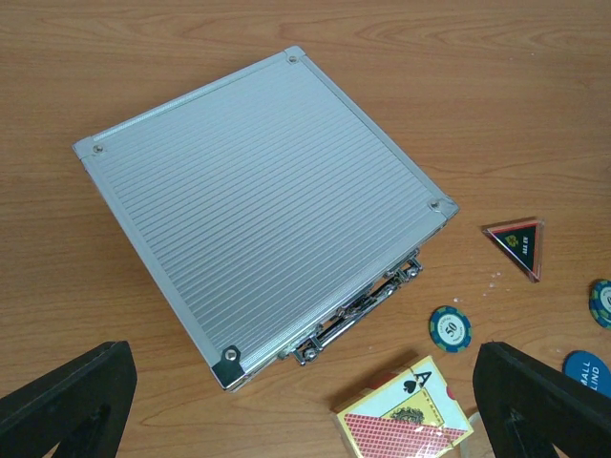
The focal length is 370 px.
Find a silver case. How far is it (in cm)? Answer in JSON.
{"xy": [258, 210], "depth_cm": 25.5}
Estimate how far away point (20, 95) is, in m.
0.339
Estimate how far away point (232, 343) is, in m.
0.218
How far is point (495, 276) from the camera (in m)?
0.356
